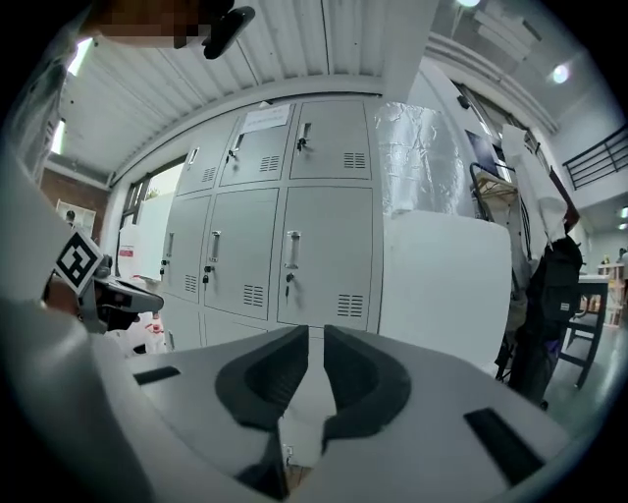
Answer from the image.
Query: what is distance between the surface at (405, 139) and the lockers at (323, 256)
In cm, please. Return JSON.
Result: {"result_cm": 60.3}
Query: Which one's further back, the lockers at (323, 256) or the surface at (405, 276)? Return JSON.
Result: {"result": "lockers at (323, 256)"}
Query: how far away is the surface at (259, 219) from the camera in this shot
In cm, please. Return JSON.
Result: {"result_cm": 45.2}
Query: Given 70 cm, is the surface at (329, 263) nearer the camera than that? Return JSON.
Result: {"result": true}
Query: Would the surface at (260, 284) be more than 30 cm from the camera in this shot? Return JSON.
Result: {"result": true}
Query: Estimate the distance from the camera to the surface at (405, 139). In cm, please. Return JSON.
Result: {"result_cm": 47.4}
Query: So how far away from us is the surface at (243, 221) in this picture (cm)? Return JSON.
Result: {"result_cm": 45.9}
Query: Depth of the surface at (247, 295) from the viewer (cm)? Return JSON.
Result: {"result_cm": 43.3}
